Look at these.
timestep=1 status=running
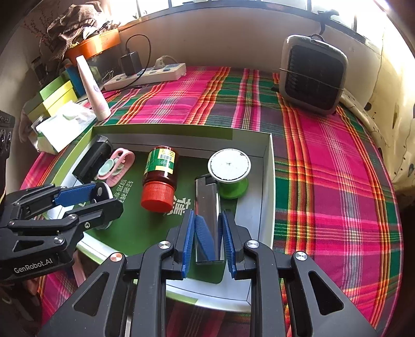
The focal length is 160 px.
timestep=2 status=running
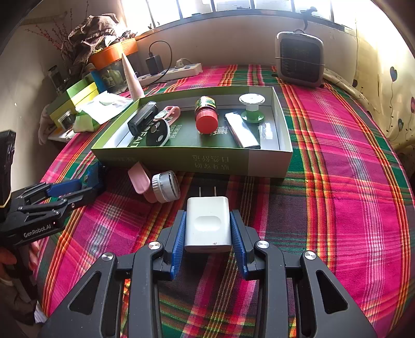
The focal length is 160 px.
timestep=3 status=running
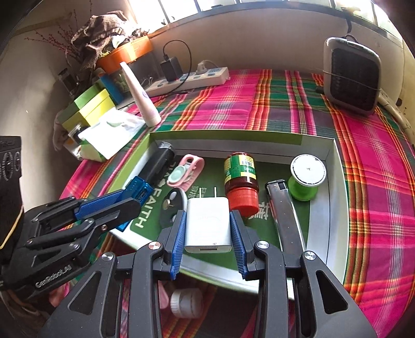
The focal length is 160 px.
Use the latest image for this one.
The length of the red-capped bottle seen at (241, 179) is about 6.0 centimeters.
